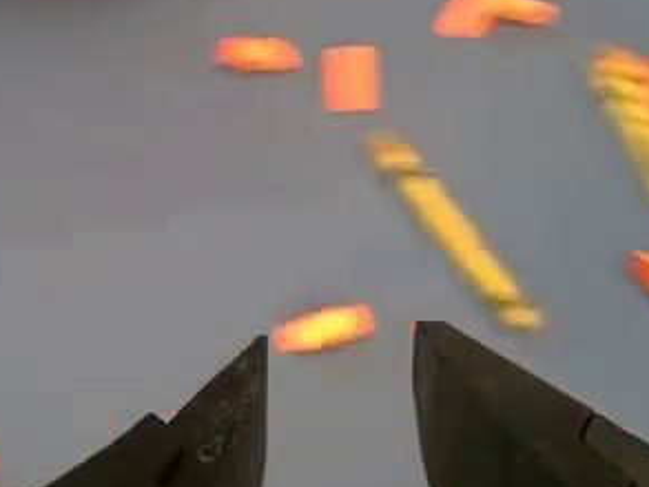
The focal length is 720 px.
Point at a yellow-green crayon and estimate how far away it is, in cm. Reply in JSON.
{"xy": [450, 233], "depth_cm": 27.1}
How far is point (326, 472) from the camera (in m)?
0.23
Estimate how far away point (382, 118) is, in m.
0.29
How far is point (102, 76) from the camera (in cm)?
26.3
